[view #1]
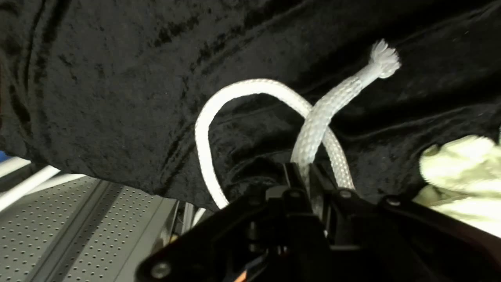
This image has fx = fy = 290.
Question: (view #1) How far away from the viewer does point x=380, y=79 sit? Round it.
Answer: Somewhere near 26 centimeters.

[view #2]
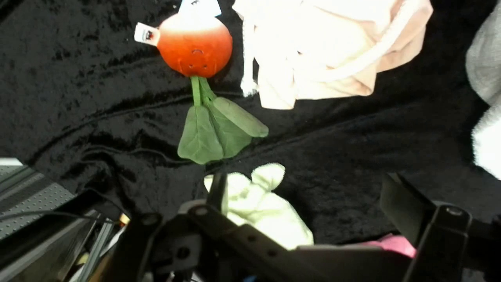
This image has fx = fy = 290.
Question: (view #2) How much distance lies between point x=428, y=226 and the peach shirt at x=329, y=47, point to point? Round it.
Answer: Just about 27 centimeters.

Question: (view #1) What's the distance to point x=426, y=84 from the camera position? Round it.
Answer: 26 centimeters or so.

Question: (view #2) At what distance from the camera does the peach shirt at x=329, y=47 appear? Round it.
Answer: The peach shirt at x=329, y=47 sits about 32 centimeters away.

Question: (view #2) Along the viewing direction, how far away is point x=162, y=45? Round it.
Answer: 33 centimeters, roughly.

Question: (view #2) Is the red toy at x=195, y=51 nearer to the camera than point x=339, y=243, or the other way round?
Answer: The red toy at x=195, y=51.

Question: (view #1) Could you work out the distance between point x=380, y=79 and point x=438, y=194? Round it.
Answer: About 14 centimeters, straight-line.

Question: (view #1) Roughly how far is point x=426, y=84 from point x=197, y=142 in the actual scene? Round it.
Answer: I get 22 centimeters.

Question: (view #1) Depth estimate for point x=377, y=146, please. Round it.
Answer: It's roughly 29 centimeters from the lens.

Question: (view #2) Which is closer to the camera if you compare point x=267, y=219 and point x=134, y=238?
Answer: The nearer one is point x=134, y=238.

